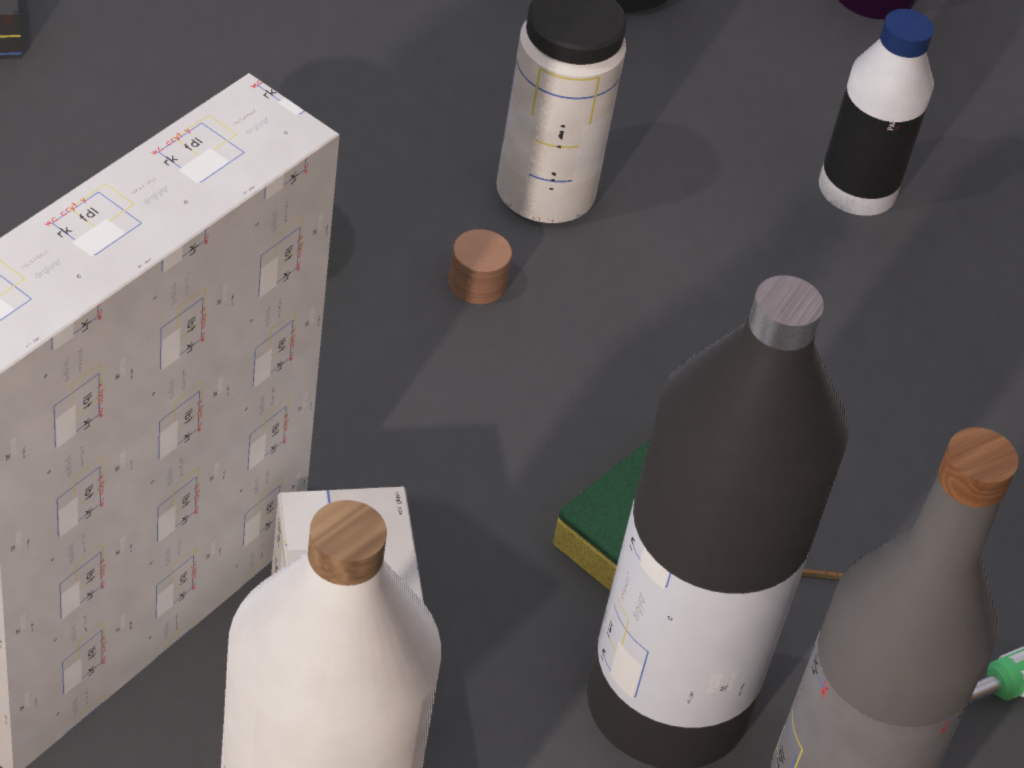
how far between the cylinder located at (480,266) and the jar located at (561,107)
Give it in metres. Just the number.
0.11
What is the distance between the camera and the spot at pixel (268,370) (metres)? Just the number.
1.17
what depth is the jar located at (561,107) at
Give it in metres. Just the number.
1.43
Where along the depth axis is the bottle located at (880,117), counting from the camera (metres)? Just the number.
1.48
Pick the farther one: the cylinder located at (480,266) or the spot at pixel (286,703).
cylinder located at (480,266)
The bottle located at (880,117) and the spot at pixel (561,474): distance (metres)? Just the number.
0.31
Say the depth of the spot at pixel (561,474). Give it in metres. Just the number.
1.37
